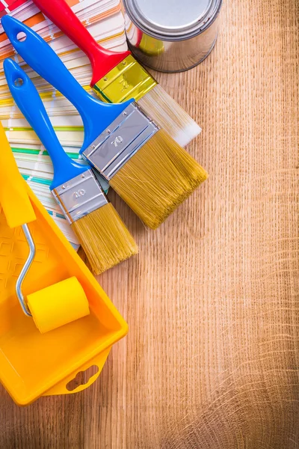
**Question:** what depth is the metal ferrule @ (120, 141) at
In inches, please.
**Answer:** 26.3 in

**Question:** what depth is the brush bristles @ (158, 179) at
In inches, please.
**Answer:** 26.2 in

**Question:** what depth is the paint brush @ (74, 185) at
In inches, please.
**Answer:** 26.5 in

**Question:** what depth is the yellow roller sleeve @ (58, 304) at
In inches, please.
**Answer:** 25.2 in

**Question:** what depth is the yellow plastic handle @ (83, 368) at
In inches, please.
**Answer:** 25.4 in

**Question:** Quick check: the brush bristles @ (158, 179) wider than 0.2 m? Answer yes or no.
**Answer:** No

